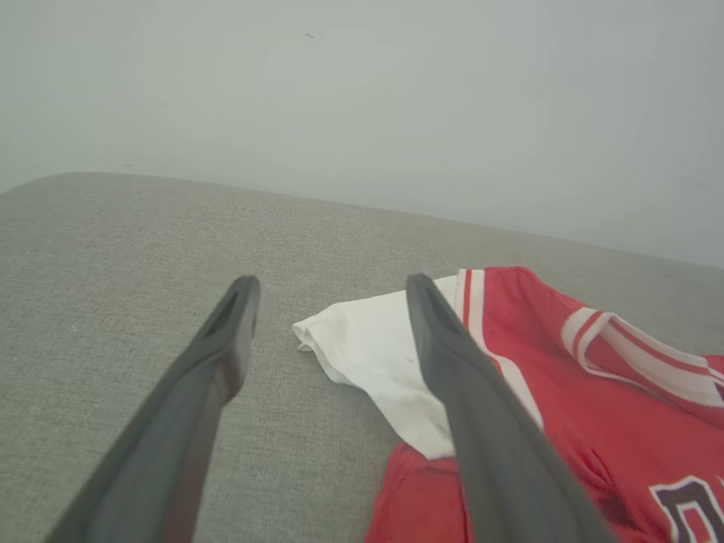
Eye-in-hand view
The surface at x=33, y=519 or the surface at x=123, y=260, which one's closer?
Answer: It looks like the surface at x=33, y=519 is nearer.
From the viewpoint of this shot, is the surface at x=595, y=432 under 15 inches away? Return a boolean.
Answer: true
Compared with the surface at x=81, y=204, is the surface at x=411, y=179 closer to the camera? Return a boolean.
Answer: false
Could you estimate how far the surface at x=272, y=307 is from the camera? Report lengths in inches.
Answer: 10.1 inches from the camera.
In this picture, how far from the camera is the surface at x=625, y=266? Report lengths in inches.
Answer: 16.4 inches or so.
